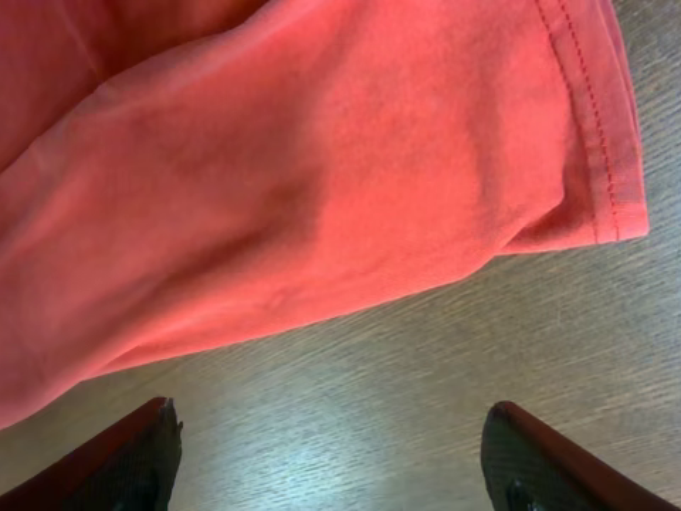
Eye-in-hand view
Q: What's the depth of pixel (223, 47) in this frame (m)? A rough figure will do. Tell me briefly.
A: The depth of pixel (223, 47) is 0.18 metres.
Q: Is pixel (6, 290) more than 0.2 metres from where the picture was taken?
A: Yep
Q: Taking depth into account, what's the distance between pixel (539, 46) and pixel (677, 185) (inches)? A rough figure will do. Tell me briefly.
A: Straight-line distance, pixel (539, 46) to pixel (677, 185): 3 inches.
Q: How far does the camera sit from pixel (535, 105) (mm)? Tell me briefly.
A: Pixel (535, 105) has a depth from the camera of 158 millimetres.
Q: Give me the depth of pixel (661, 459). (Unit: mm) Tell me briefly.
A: Pixel (661, 459) lies at roughly 193 millimetres from the camera.
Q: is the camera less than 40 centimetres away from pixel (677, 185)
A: Yep
